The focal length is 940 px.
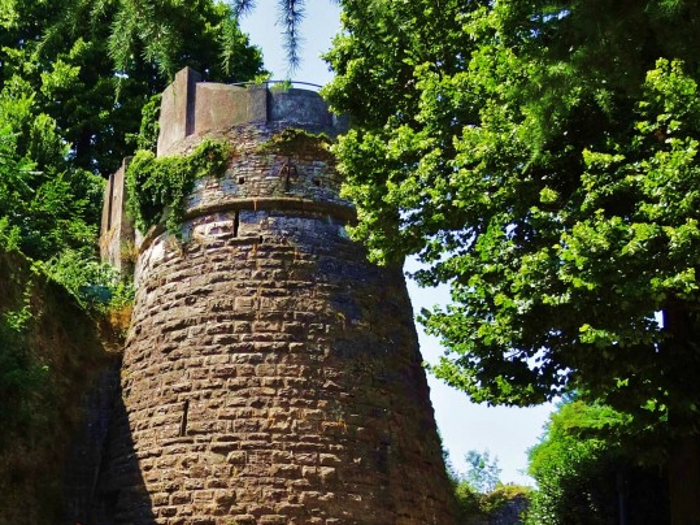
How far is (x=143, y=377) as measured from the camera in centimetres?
1520

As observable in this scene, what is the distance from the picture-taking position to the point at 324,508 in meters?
13.3

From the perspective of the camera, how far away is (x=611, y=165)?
31.9ft

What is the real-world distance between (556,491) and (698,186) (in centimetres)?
524

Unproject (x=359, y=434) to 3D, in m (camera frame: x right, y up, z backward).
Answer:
(0.13, -2.60, -14.11)

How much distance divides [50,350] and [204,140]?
179 inches

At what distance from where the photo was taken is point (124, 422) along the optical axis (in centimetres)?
1516

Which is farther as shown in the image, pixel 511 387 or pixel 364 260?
pixel 364 260

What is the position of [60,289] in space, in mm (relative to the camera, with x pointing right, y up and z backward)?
(-5293, -473, -16746)

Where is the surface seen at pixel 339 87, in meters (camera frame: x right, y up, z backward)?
(-0.17, 2.43, -13.50)

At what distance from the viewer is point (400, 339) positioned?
15706 mm

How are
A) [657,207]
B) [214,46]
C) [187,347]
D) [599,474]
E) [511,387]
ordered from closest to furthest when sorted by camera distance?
[214,46] → [657,207] → [511,387] → [599,474] → [187,347]

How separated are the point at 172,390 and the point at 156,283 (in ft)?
7.37

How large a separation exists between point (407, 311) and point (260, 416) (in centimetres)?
365

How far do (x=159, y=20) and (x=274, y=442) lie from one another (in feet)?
33.0

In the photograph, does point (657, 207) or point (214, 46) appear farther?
point (657, 207)

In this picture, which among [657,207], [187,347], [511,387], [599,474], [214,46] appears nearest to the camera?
[214,46]

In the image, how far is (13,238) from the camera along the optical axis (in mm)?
15680

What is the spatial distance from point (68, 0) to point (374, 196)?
7755 mm

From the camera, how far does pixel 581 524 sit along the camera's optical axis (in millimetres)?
12204

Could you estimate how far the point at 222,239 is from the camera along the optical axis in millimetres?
15566

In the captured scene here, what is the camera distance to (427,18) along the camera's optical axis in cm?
1253

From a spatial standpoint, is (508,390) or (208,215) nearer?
(508,390)
